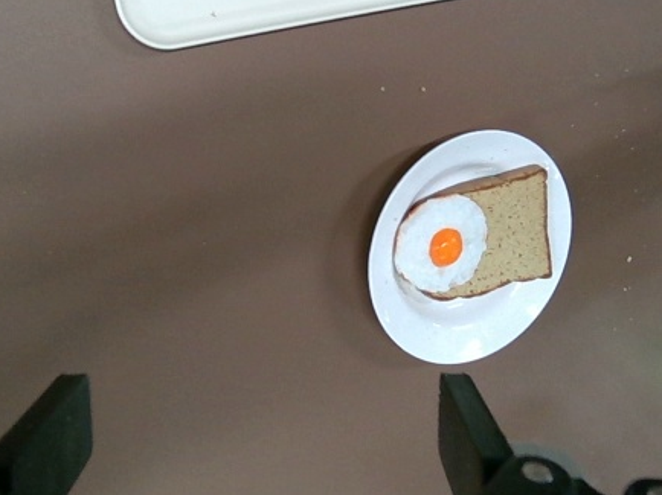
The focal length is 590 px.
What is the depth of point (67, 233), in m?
0.429
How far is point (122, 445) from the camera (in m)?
0.476
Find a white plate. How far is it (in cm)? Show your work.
Location: (462, 331)
Edges: (402, 348), (536, 147)
Apparent size = √((536 - 402)² + (348 - 147)²) = 242 px
Actual size ≈ 22.2 cm
Distance from the camera = focal length · actual size / apparent size = 590 · 22.2 / 242 = 54.1 cm
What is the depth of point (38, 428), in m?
0.122
